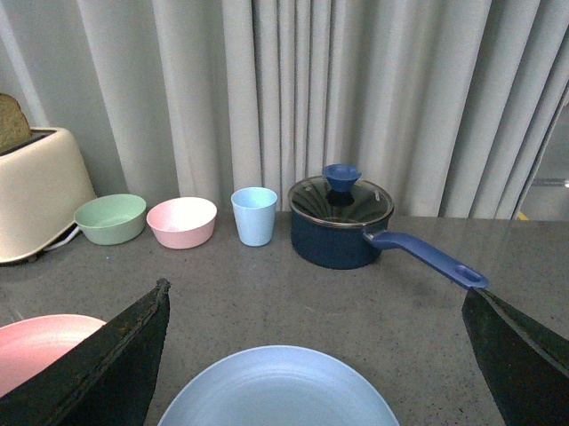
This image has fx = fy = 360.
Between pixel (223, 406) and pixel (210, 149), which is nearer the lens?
pixel (223, 406)
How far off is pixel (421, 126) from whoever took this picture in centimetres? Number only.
63.7
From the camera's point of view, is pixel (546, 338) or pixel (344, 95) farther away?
pixel (344, 95)
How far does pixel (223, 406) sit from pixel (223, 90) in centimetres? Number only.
48.4
